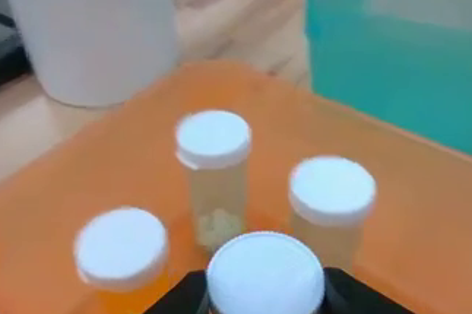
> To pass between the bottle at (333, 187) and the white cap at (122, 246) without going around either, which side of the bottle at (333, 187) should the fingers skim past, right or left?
left
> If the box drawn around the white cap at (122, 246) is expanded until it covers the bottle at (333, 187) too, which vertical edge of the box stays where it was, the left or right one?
left
